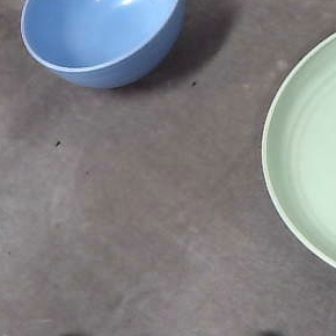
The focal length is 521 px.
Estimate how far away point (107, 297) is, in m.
0.37
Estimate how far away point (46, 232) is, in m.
0.40
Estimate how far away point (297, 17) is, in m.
0.41
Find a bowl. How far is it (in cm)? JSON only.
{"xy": [104, 14], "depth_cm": 46.3}
